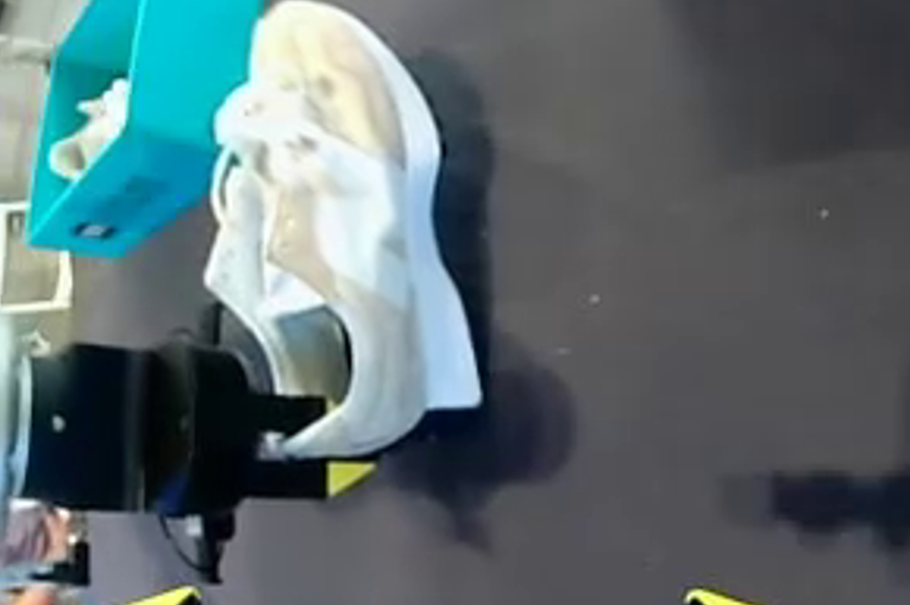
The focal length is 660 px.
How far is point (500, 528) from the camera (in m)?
0.389
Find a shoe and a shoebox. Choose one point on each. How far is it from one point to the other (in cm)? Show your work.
Shoe: pixel (327, 126), depth ≈ 34.3 cm
Shoebox: pixel (167, 23), depth ≈ 52.3 cm
Offset across the image ≈ 27.3 cm
Depth offset = 52.3 - 34.3 = 18.0 cm
Straight-line distance = √(offset across the image² + depth offset²) = √(27.3² + 18.0²) = 32.7 cm
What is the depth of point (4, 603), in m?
1.439
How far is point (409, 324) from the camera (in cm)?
35.6
